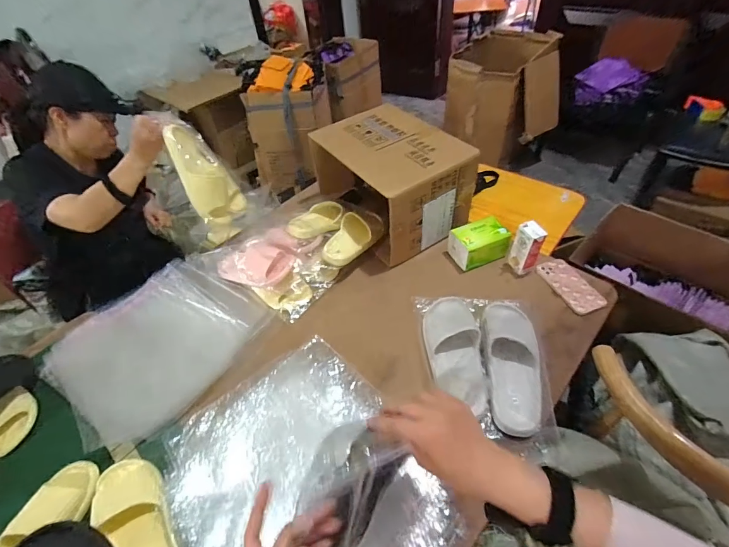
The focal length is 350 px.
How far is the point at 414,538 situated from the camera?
55.4 cm

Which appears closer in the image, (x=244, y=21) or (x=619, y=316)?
(x=619, y=316)

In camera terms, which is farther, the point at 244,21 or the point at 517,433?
the point at 244,21

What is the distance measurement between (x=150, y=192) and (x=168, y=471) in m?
0.949

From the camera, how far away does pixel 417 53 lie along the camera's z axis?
8.206 feet

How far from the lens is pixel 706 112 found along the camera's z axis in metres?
1.490

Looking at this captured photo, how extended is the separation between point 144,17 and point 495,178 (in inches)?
80.53

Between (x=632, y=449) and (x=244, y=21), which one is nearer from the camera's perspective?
(x=632, y=449)

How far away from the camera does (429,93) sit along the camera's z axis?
260.0 cm

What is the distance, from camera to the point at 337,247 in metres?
0.895

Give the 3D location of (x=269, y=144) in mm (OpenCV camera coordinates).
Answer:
(-488, -660, 1822)

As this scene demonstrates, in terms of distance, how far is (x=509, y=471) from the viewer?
0.330m

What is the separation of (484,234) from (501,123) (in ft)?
4.261

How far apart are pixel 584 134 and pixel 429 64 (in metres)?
1.187

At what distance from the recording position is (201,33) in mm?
2009

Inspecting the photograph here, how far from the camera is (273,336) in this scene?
811 millimetres

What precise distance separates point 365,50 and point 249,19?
775 mm

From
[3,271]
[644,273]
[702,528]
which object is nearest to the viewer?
[702,528]

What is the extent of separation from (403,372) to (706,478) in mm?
499

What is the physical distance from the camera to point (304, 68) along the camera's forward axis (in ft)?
5.362

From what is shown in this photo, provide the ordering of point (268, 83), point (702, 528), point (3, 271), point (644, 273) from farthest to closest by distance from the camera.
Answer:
1. point (268, 83)
2. point (644, 273)
3. point (3, 271)
4. point (702, 528)

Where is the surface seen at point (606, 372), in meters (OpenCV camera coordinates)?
(0.439, 0.181, 0.645)

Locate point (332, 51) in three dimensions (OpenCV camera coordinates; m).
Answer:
(-0.182, -1.265, 2.023)
